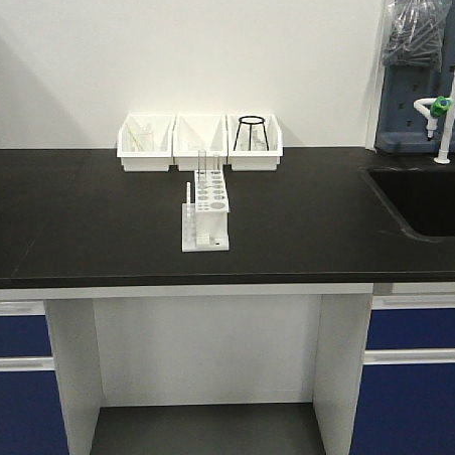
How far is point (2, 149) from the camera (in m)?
1.628
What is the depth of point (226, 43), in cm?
149.0
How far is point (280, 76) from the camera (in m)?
1.534
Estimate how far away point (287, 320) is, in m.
1.474
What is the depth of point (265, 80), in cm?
153.7
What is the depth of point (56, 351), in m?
1.073
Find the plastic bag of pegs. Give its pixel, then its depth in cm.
(420, 3), 144.5 cm
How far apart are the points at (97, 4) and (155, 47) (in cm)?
20.5
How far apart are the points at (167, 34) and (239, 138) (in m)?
0.379
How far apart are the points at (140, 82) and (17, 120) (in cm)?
42.6
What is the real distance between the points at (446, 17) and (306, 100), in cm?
45.6
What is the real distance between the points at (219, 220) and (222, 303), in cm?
46.1
